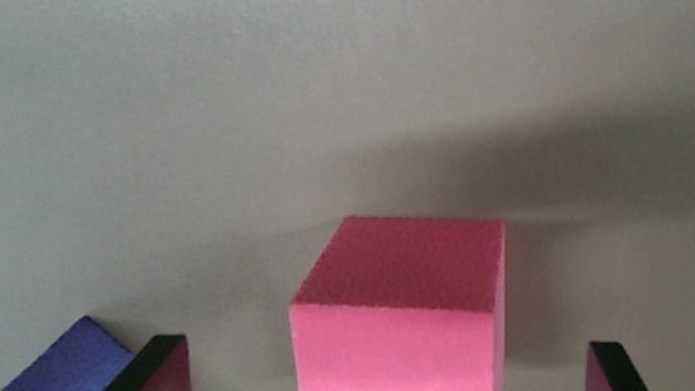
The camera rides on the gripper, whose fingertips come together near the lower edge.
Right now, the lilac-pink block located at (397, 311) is 2.8 centimeters from the gripper tips.
